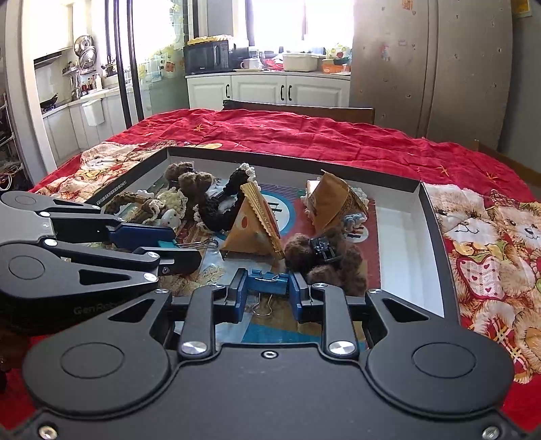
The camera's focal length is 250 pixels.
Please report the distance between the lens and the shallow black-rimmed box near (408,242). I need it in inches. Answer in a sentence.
Looking through the camera, the shallow black-rimmed box near (408,242) is about 7.9 in away.
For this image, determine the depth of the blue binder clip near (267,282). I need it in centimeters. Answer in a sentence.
Relative to the camera, the blue binder clip near (267,282) sits at a depth of 12.6 cm.
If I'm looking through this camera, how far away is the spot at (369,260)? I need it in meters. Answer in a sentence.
Along the camera's viewing axis, the spot at (369,260) is 0.189 m out.
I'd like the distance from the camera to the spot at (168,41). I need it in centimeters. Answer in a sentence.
In this image, the depth of the spot at (168,41) is roughly 168.7 cm.
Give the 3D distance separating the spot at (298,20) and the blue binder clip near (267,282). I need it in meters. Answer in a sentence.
Taking depth into account, the spot at (298,20) and the blue binder clip near (267,282) are 2.296 m apart.
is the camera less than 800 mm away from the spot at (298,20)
No
